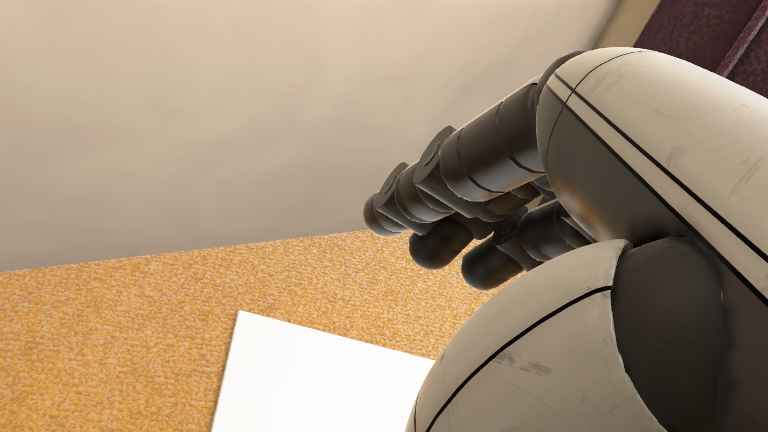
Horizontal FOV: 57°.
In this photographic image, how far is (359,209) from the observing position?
188.9 centimetres

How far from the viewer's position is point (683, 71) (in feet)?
0.43

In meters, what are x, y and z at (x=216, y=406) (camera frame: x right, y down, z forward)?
(-0.176, 0.200, 0.743)

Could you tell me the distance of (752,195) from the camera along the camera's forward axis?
96mm

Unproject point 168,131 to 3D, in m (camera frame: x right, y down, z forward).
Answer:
(-0.423, -0.166, 1.392)

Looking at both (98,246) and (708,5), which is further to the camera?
(708,5)

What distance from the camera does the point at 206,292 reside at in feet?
2.88

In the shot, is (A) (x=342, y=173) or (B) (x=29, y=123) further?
(A) (x=342, y=173)

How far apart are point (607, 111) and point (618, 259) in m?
0.04

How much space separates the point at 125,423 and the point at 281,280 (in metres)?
0.30

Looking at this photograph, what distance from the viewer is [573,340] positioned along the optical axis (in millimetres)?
100

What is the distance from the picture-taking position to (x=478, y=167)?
0.664ft

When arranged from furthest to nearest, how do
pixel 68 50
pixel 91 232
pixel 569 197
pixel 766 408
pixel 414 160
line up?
pixel 414 160, pixel 91 232, pixel 68 50, pixel 569 197, pixel 766 408

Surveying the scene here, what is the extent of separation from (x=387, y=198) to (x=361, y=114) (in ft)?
4.67

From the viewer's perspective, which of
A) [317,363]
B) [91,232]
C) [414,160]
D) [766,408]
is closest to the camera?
[766,408]

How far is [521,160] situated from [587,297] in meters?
0.09

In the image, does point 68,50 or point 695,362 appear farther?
point 68,50

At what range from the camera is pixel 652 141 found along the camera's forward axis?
0.387 feet

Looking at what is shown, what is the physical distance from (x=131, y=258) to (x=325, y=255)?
10.63 inches

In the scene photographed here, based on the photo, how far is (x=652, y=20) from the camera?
69.33 inches

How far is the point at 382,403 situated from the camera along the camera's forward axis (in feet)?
2.72

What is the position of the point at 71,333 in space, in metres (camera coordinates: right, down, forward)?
(-0.333, 0.125, 0.756)

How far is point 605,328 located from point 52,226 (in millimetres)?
1458
